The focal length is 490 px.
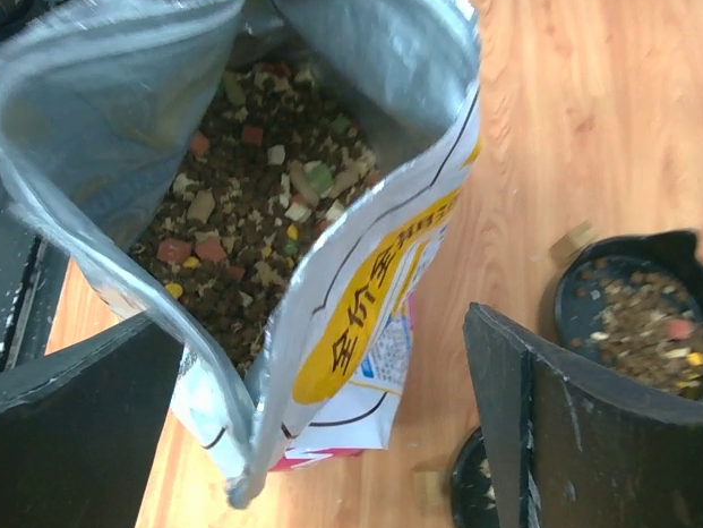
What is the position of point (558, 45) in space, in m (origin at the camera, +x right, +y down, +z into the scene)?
(0.209, -0.220, 0.490)

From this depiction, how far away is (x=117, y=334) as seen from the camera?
0.116m

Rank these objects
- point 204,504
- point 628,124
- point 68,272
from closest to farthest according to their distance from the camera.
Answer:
point 204,504 → point 68,272 → point 628,124

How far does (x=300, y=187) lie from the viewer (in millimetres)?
297

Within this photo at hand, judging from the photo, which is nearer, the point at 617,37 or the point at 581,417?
the point at 581,417

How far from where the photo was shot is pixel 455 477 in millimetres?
328

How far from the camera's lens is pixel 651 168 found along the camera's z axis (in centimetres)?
44.6

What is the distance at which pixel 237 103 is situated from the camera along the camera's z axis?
1.026 ft

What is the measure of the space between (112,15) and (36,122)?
41 millimetres

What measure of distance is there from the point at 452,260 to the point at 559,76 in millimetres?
223

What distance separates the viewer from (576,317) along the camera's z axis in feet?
1.242

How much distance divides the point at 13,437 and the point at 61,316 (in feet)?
1.303

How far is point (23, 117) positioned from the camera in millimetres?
139

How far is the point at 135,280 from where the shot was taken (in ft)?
0.376

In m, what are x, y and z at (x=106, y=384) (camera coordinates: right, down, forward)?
(-0.050, 0.025, 0.098)

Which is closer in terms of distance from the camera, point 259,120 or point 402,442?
point 259,120

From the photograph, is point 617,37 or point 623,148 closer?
point 623,148

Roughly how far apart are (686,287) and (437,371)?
7.94 inches

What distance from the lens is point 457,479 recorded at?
32.9cm

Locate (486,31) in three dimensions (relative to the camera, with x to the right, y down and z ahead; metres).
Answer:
(0.139, -0.240, 0.499)

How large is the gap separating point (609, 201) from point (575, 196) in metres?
0.030

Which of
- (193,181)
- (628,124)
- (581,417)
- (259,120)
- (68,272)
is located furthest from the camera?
(628,124)

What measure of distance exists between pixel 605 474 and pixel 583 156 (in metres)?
0.444
